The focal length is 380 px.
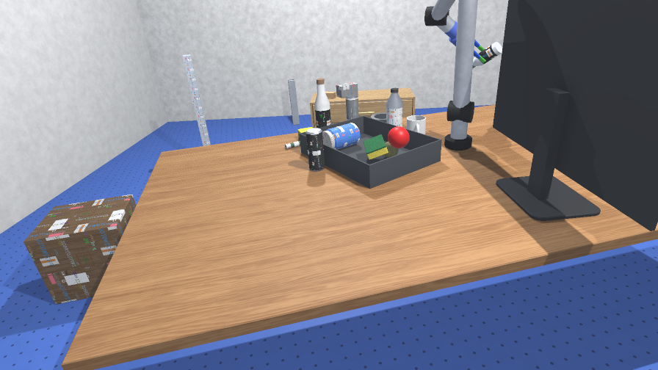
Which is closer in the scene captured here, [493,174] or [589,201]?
[589,201]

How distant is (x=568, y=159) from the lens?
0.876 metres

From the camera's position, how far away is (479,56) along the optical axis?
154.2cm

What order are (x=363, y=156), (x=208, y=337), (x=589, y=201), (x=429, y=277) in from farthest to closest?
(x=363, y=156) > (x=589, y=201) > (x=429, y=277) > (x=208, y=337)

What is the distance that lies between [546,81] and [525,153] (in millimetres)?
383

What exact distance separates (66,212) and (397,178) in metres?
1.694

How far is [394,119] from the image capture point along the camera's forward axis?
1485 millimetres

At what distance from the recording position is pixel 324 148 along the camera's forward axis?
1259 millimetres

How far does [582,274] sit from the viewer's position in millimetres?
1767

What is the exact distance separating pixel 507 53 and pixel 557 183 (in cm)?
39.8

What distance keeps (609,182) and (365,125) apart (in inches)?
35.54

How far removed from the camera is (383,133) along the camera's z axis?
56.77 inches

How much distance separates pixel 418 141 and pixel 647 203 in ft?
2.305

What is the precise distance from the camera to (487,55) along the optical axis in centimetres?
154.3

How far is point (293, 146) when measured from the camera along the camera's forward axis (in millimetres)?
1458

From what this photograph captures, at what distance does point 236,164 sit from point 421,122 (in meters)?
0.691

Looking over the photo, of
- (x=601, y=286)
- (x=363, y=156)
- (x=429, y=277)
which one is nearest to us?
(x=429, y=277)

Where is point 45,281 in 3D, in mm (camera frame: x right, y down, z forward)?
(-1330, 453, 1774)

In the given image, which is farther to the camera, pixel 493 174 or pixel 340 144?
pixel 340 144

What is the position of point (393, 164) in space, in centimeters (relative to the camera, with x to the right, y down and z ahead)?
(19.1, -6.0, 112.8)

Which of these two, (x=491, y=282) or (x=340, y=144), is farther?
(x=491, y=282)

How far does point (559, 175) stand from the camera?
1099mm

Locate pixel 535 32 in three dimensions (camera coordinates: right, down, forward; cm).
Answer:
(52.1, -38.4, 95.3)
